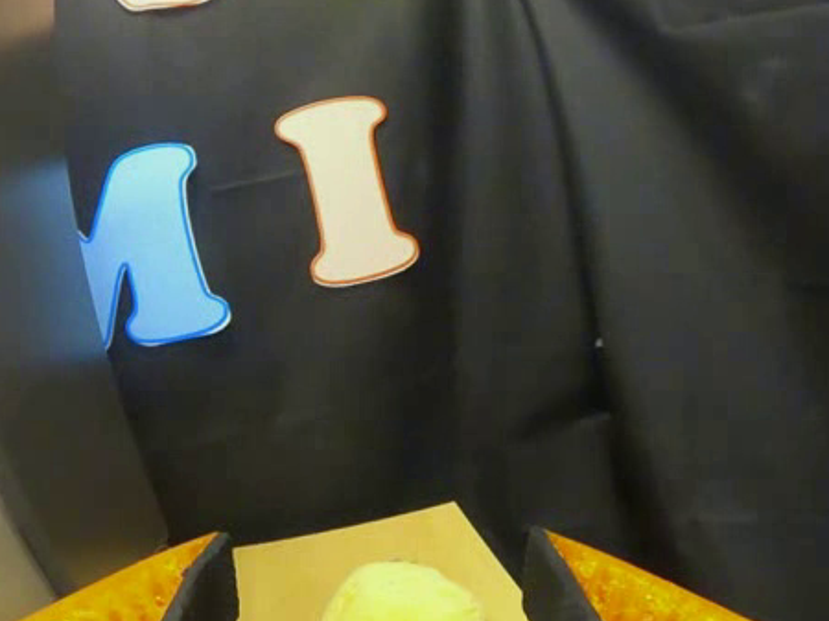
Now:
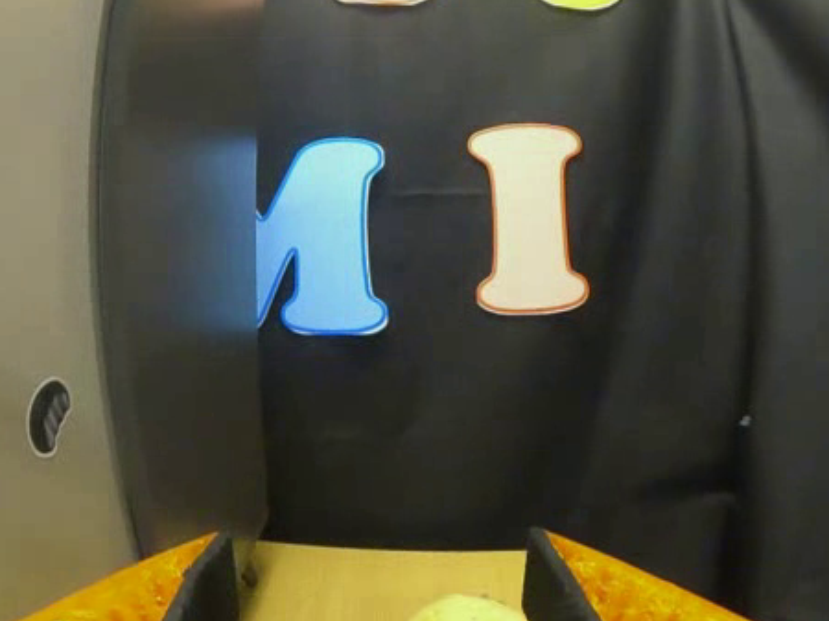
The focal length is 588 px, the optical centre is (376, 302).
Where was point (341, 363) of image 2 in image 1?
[196, 365]
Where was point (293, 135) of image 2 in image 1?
[102, 150]
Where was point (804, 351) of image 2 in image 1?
[641, 269]
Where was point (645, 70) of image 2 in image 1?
[439, 30]
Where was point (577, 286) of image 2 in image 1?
[407, 246]
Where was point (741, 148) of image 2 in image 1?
[542, 90]
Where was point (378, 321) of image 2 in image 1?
[221, 318]
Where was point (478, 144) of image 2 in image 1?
[285, 128]
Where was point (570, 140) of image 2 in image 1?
[374, 109]
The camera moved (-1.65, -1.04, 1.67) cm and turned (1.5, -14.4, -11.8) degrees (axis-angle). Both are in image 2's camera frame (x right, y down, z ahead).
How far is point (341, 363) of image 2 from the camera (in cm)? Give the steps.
Same point in image 1: (196, 365)
Lens distortion: too large to triangulate
Depth by eye ≈ 85.1 cm
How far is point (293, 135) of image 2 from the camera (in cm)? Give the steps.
Same point in image 1: (102, 150)
Lens distortion: too large to triangulate
Depth by eye ≈ 83.7 cm
